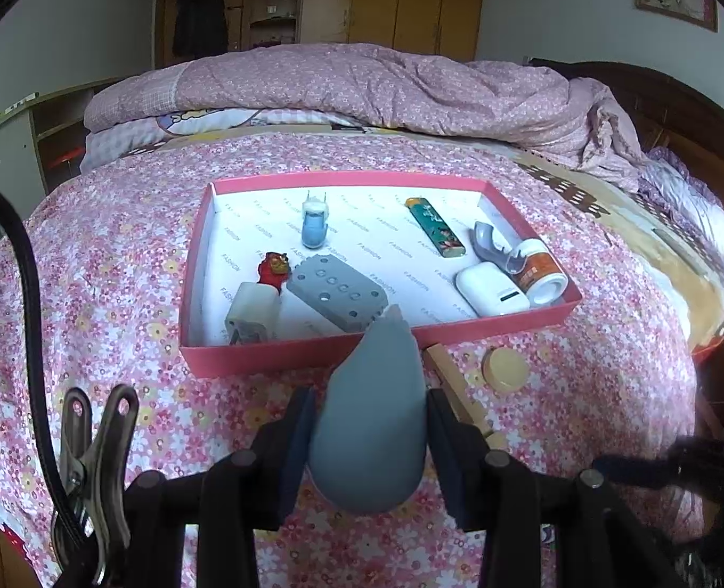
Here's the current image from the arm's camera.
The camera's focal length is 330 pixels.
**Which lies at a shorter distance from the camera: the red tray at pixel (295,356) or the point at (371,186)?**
In the depth comparison of the red tray at pixel (295,356) and the point at (371,186), the closer one is the red tray at pixel (295,356).

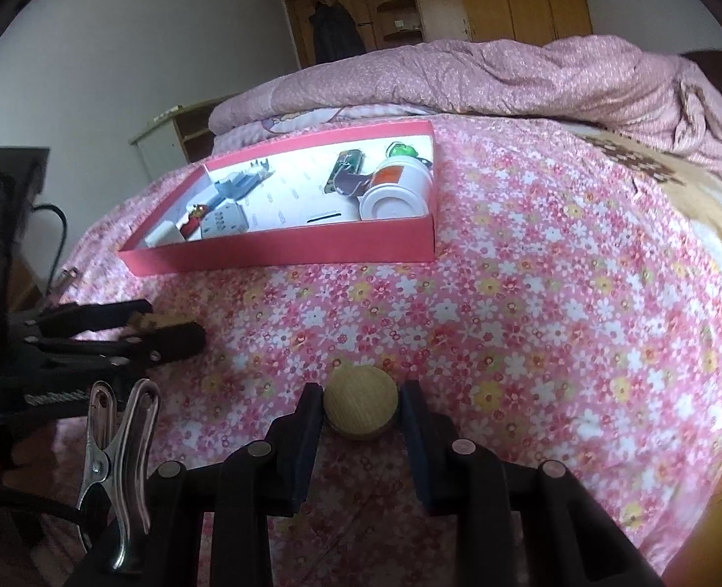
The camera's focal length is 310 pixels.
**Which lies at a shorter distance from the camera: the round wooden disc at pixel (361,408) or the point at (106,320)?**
In the depth comparison of the round wooden disc at pixel (361,408) and the point at (106,320), the closer one is the round wooden disc at pixel (361,408).

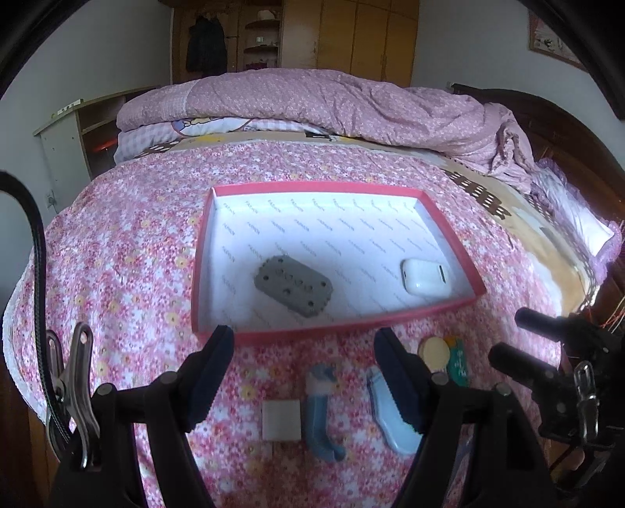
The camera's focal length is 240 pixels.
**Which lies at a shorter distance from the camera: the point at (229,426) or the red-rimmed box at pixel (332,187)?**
In the depth comparison of the point at (229,426) and the red-rimmed box at pixel (332,187), the closer one is the point at (229,426).

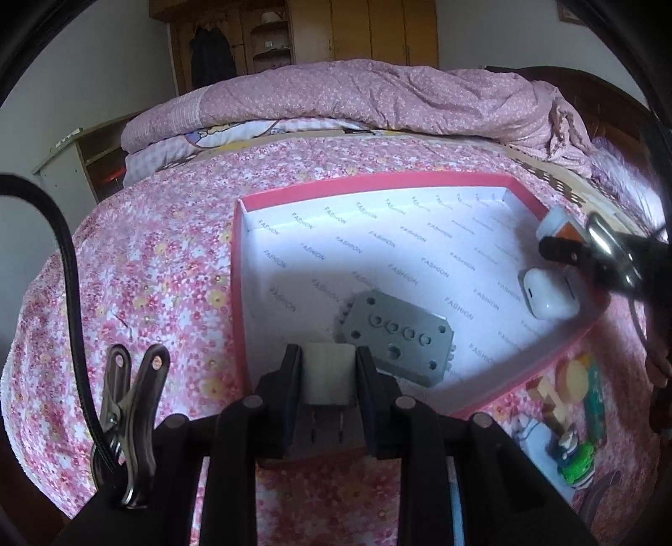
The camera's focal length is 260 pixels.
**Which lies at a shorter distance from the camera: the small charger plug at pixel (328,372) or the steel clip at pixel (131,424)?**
In the depth comparison of the small charger plug at pixel (328,372) and the steel clip at pixel (131,424), the closer one is the steel clip.

